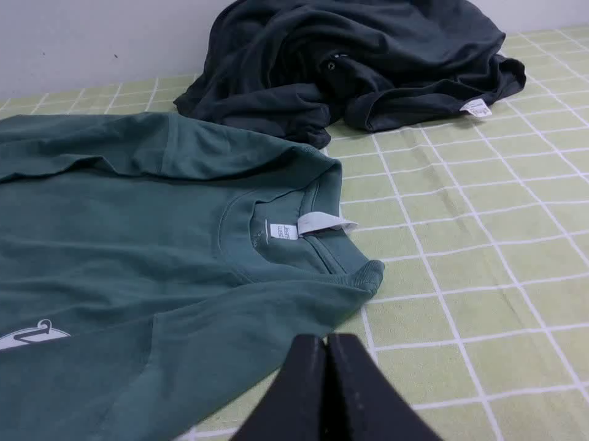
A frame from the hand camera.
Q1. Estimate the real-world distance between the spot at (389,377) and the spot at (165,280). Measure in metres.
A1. 0.161

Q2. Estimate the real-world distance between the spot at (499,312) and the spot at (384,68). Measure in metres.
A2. 0.303

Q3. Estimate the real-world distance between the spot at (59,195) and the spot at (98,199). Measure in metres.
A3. 0.037

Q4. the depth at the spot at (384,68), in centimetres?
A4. 54.8

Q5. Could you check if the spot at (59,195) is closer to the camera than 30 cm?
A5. no

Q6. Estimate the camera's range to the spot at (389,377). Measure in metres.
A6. 0.294

